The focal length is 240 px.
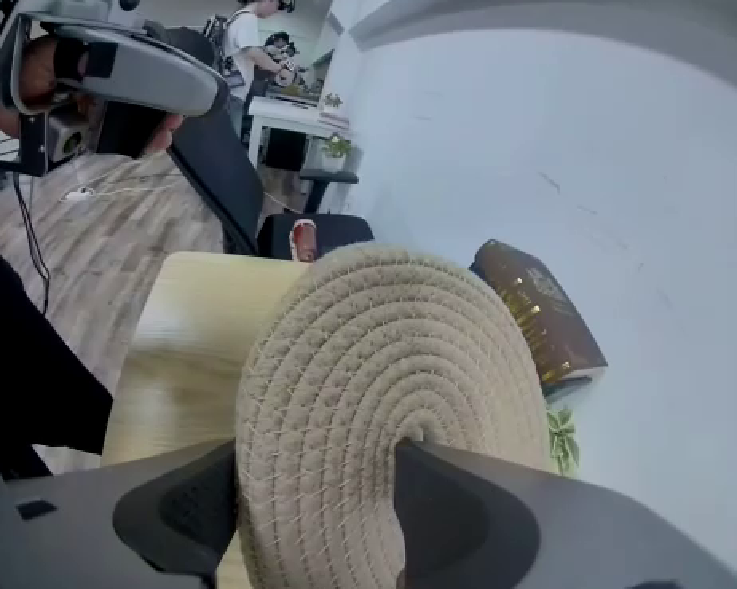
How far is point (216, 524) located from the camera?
0.05 meters

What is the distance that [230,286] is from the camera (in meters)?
0.27

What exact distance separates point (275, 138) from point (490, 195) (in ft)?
7.01

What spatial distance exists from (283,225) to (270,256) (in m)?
0.16

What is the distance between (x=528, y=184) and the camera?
464mm

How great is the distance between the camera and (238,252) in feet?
1.83

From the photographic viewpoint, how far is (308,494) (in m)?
0.07

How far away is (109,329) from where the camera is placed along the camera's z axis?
0.68 metres

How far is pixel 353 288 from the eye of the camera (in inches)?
3.46

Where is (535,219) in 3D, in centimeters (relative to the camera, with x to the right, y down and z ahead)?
(33.7, -15.4, 45.0)

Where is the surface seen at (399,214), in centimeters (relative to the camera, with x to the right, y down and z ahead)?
(12.2, -30.6, 92.9)

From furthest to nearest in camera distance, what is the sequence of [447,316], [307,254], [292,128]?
[292,128] > [307,254] > [447,316]

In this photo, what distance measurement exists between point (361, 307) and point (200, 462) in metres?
0.08

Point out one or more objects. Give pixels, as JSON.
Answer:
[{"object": "lid", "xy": [382, 438]}]

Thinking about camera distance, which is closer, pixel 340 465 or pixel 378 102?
pixel 340 465

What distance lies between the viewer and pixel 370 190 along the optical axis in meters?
1.18

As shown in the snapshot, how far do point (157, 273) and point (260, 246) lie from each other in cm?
68.3

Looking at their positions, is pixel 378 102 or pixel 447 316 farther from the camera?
pixel 378 102
